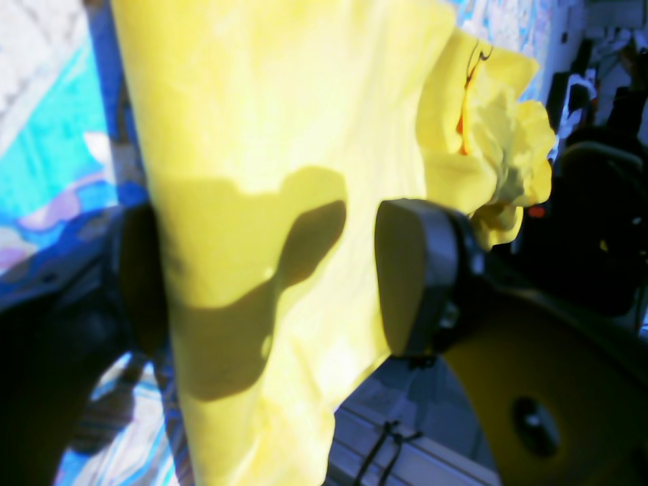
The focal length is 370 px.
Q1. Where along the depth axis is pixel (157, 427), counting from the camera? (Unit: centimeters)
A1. Roughly 12.1 cm from the viewpoint.

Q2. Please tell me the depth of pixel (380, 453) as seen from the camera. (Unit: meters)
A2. Roughly 0.241 m.

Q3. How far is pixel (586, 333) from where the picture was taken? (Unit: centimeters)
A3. It's 6.1 cm away.

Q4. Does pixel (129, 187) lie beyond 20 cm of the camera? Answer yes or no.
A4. No

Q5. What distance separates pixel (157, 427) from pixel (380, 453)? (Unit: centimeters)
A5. Close to 16.9 cm.

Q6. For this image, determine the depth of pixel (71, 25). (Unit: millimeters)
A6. The depth is 84 mm.

